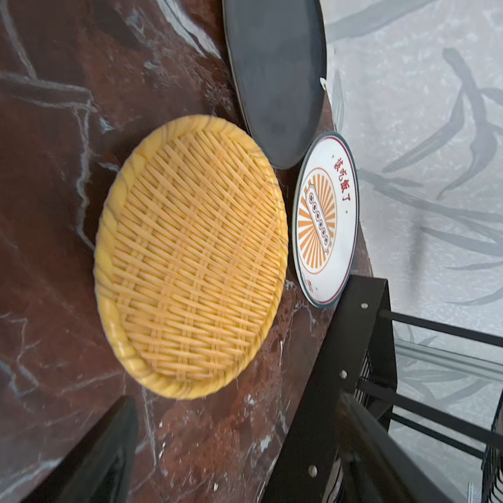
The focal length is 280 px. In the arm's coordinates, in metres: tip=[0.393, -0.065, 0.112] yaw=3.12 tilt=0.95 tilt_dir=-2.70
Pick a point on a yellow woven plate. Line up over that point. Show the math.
Yellow woven plate: at (190, 271)
Where the gripper would land: (111, 348)
Offset right in the image ≈ 0.066 m
Offset up in the image ≈ 0.026 m
Image right, in the arm's axes = (cos(yaw), sin(yaw)) = (cos(3.12), sin(3.12)) = (-1.000, 0.022)
Image up, in the arm's axes = (-sin(yaw), cos(yaw)) = (-0.022, -1.000)
Move = offset right × image right + offset up × image up = 0.066 × (-1.000, 0.022) + 0.026 × (-0.022, -1.000) = (-0.067, -0.025) m
New position = tip + move = (0.393, -0.065) + (-0.067, -0.025) = (0.326, -0.090) m
Length of the move = √((-0.067)² + (-0.025)²) = 0.072 m
Lined up to begin with (within 0.02 m)? 0.072 ≥ 0.02, so no
